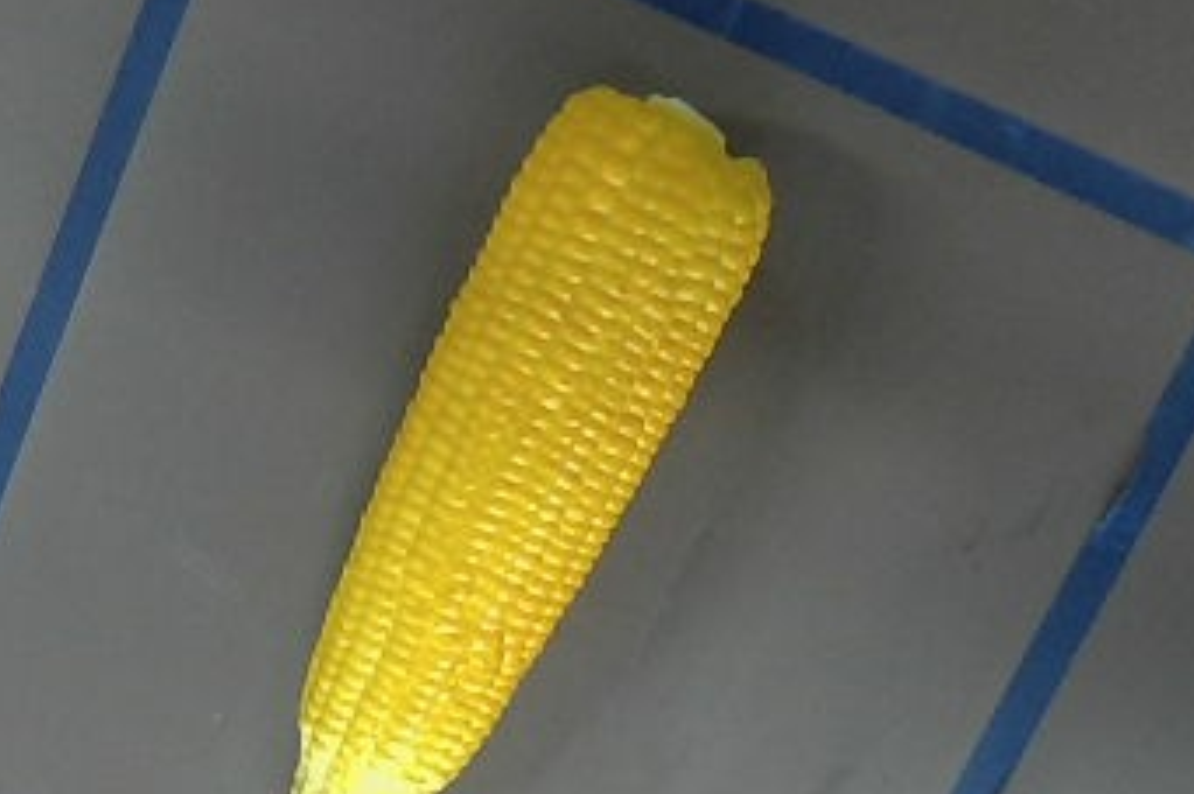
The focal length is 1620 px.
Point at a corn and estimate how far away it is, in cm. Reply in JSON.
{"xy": [597, 299], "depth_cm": 31.3}
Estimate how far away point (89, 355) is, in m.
0.375
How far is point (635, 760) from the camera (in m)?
0.372
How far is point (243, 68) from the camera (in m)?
0.359
